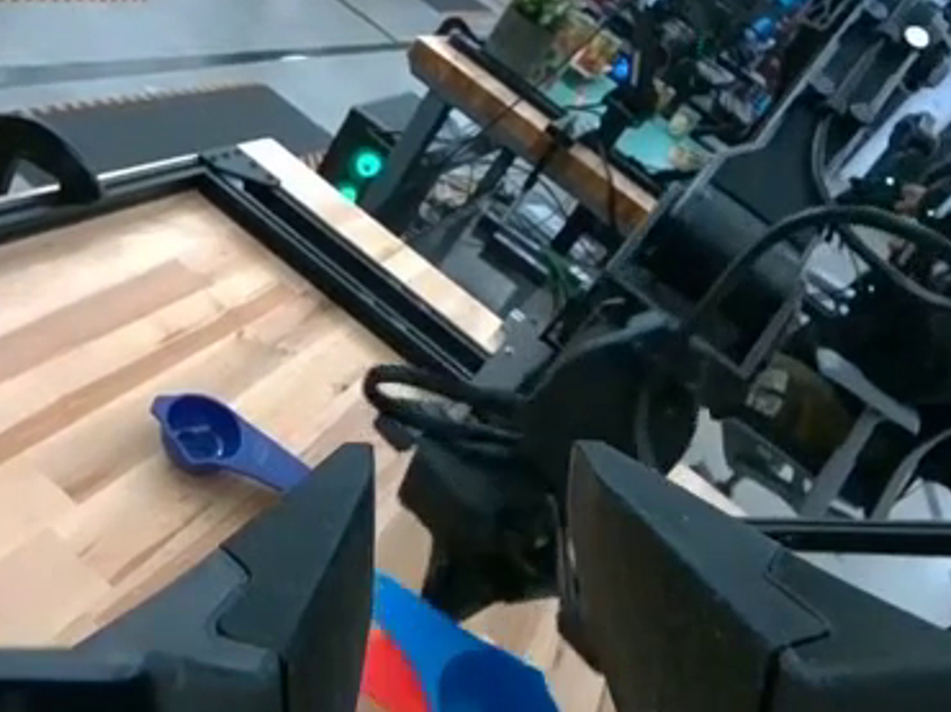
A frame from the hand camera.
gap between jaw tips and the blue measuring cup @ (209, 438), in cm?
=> 42.9 cm
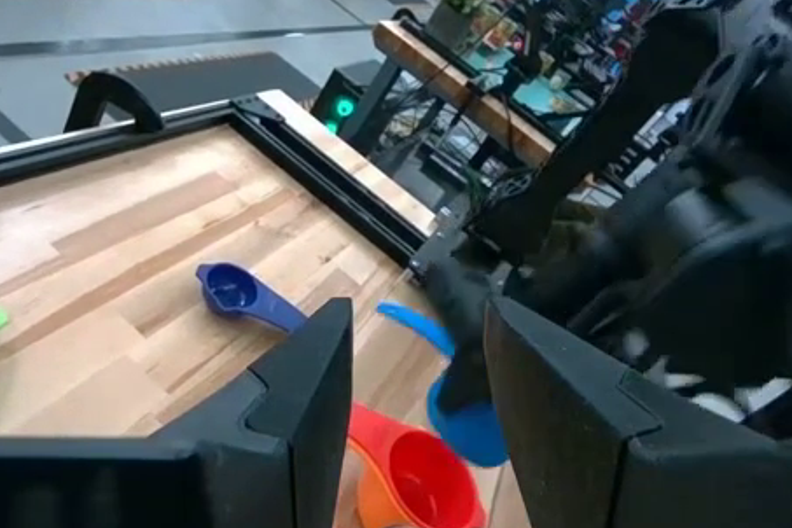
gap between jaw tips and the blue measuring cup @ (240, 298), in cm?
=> 42.7 cm
